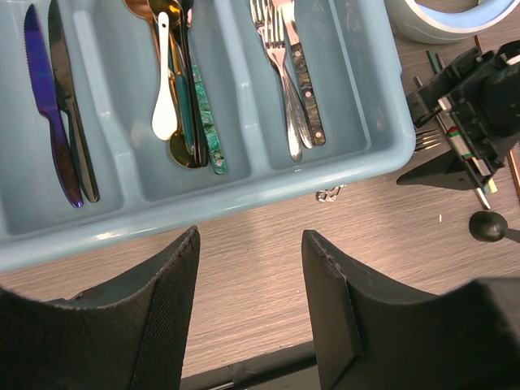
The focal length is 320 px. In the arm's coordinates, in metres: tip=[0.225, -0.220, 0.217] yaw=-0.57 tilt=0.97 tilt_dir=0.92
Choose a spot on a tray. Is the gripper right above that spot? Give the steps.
Tray: pixel (244, 195)
Going straight down, the gripper lands at: (232, 229)
Gap right in the picture ≈ 0.004 m
Gap up in the picture ≈ 0.029 m
Picture right, in the arm's axes = (cos(yaw), sin(yaw)) = (cos(-0.57), sin(-0.57)) = (0.842, -0.540)
Picture up, in the arm's axes = (-sin(yaw), cos(yaw)) = (0.540, 0.842)
Move = gap right × picture right + gap up × picture up = 0.004 × (0.842, -0.540) + 0.029 × (0.540, 0.842) = (0.019, 0.022) m
New position = tip + move = (0.225, -0.220) + (0.019, 0.022) = (0.244, -0.198) m
Distance to move = √(0.019² + 0.022²) = 0.029 m
Lined up (within 0.02 m)? 0.029 ≥ 0.02, so no
